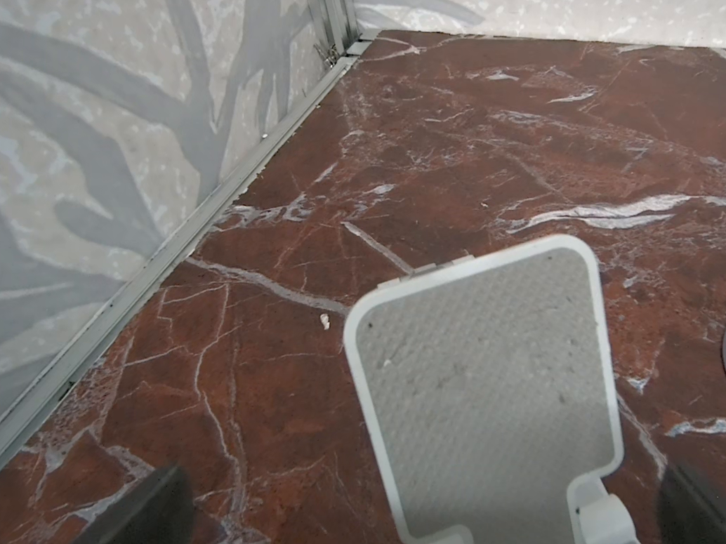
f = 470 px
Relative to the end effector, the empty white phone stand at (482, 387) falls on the right.
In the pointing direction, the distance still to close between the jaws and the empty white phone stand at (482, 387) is 1.1 inches.
